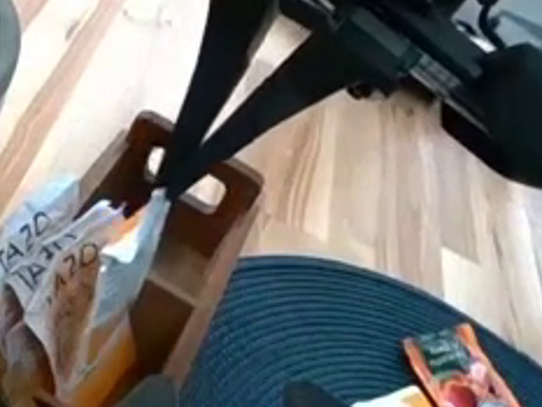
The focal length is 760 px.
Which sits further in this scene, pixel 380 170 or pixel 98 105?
pixel 380 170

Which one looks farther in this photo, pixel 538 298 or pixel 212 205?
pixel 538 298

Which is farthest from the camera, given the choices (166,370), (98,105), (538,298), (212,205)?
(538,298)

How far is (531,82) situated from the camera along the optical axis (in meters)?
0.23

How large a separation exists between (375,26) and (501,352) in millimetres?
312

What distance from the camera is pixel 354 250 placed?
48.6 cm

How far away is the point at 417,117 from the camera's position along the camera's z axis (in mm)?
660

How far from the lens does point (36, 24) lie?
1.580 ft

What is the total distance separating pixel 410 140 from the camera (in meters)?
0.63

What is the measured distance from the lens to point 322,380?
38.9cm

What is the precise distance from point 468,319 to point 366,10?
30.8cm

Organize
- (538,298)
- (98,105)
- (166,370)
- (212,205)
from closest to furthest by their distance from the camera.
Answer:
(166,370)
(212,205)
(98,105)
(538,298)

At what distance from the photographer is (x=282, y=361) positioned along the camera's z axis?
1.260 ft

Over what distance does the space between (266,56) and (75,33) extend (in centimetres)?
15.4

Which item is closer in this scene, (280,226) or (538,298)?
(280,226)

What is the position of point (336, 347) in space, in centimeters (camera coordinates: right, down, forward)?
(3.4, 7.9, 41.2)

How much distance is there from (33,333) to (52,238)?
0.04 m

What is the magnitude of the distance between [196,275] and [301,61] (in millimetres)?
174

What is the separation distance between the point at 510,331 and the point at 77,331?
0.34 meters

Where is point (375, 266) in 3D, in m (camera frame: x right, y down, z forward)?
(0.064, 0.041, 0.485)

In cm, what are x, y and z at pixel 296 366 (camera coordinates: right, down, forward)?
(1.2, 8.4, 38.7)

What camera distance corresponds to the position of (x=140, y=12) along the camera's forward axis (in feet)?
1.82

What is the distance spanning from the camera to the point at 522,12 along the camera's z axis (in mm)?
2975
